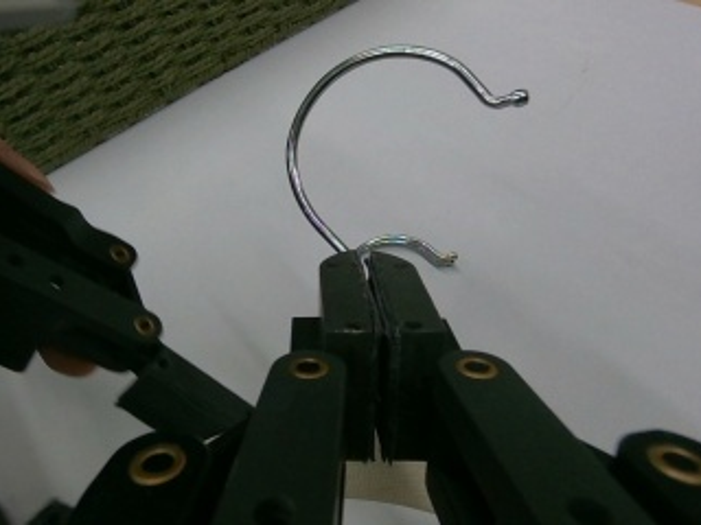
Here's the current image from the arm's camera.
| the spot at 575,377 camera distance | 19 cm |
| the spot at 572,362 distance from the spot at 636,38 | 23 cm |
| the spot at 165,127 depth | 30 cm |
| sensor-to-spot at 5,502 distance | 18 cm |
| camera depth of the spot at 86,305 | 11 cm |
| spatial distance the spot at 165,127 to the spot at 5,502 | 22 cm |
| depth to the spot at 14,42 | 23 cm |
